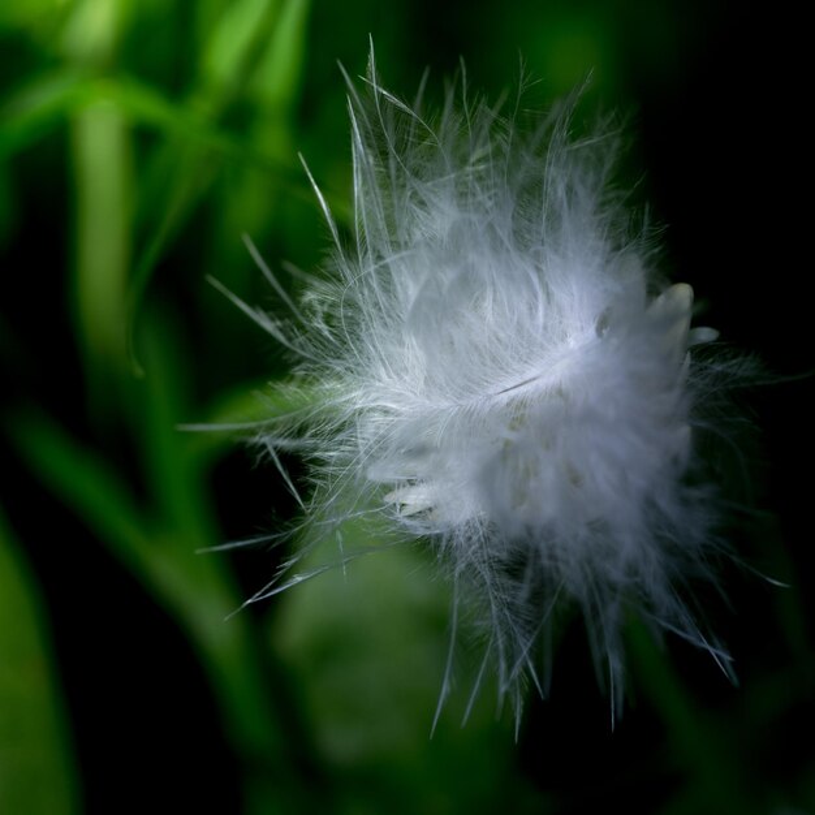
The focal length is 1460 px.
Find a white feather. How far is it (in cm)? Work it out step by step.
Position in the image: (508, 379)
Opposite edges: (372, 67), (617, 697)
Apparent size = √((617 - 372)² + (697 - 67)²) = 676 px
Actual size ≈ 4.2 cm
Distance = focal length × actual size / apparent size = 1460 × 4.2 / 676 = 9.1 cm
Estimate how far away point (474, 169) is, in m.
0.09
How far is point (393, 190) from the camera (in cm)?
9.3
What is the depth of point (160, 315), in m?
0.13
